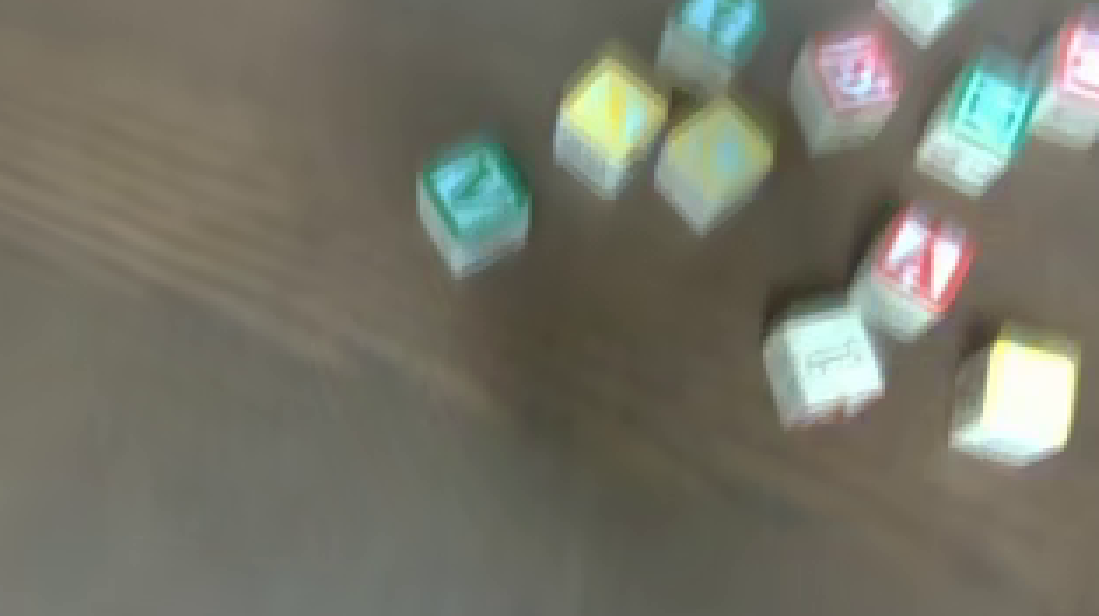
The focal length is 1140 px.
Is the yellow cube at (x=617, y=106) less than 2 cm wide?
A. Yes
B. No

B.

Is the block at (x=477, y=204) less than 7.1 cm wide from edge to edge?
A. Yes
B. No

A.

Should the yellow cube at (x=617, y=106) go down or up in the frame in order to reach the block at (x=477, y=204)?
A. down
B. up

A.

